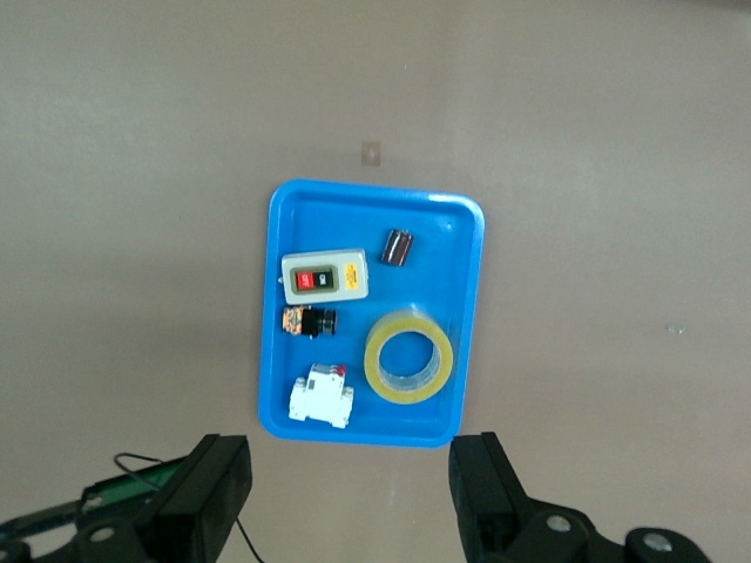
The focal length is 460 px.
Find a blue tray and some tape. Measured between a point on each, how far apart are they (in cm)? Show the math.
Blue tray: pixel (313, 216), depth: about 57.9 cm
Tape: pixel (407, 389), depth: about 58.0 cm
Gap in the image plane: about 25.1 cm
Depth gap = 58.0 - 57.9 = 0.1 cm
Total distance = sqrt(gap in the image plane^2 + depth gap^2) = sqrt(25.1^2 + 0.1^2) = 25.1 cm
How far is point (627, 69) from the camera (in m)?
0.56
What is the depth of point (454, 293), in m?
0.60
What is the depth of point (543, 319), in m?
0.61
